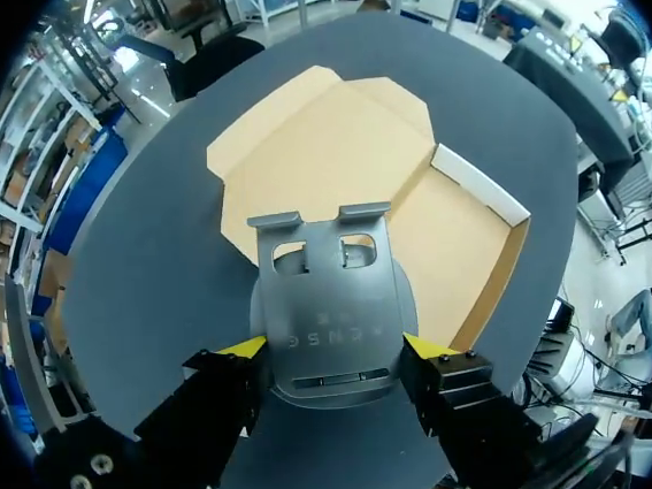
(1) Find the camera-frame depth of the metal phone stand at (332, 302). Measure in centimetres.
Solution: 10.2 cm.
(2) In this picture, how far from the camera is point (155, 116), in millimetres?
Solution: 1494 mm.
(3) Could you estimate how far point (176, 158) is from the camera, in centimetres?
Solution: 32.6 cm.
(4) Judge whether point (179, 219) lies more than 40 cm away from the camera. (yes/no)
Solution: No.
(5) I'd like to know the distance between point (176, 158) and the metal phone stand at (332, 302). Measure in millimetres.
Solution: 376 mm.
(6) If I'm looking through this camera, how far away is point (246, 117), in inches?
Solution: 8.8 in.
